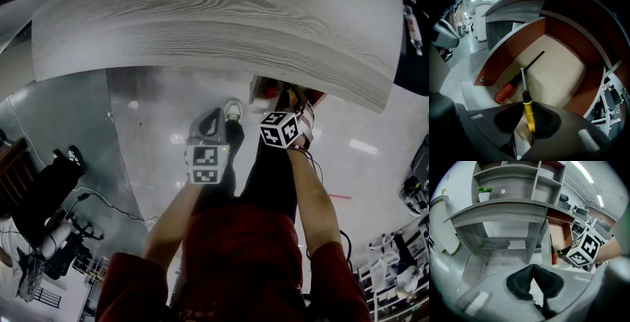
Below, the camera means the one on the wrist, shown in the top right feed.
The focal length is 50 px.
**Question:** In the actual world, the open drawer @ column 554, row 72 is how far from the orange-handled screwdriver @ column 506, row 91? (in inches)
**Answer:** 4.7 in.

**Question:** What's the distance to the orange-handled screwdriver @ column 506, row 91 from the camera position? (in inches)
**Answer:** 3.9 in.

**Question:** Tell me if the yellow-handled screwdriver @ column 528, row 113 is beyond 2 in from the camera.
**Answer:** Yes.

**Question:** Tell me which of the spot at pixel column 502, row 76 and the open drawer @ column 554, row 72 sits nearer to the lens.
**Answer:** The open drawer @ column 554, row 72.

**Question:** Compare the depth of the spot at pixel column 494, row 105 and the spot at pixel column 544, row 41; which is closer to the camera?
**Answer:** The spot at pixel column 494, row 105.

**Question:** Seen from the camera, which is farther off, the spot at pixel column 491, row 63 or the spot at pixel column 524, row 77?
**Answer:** The spot at pixel column 524, row 77.

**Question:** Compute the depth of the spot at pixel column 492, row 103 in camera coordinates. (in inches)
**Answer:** 3.6 in.

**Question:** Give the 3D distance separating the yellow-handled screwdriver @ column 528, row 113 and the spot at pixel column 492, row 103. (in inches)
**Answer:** 3.5 in.

